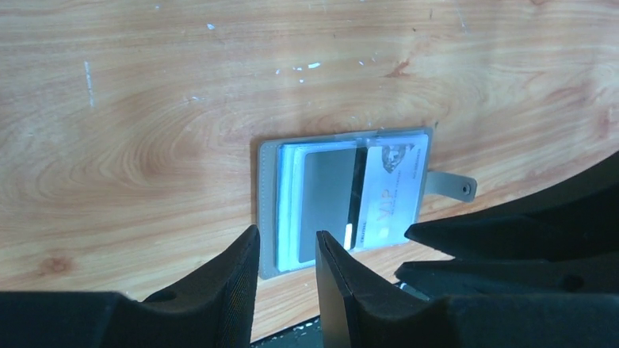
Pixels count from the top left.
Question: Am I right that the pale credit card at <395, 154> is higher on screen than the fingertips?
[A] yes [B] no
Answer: [A] yes

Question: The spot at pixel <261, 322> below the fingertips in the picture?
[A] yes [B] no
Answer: [A] yes

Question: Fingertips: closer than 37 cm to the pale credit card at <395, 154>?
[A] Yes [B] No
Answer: [A] Yes

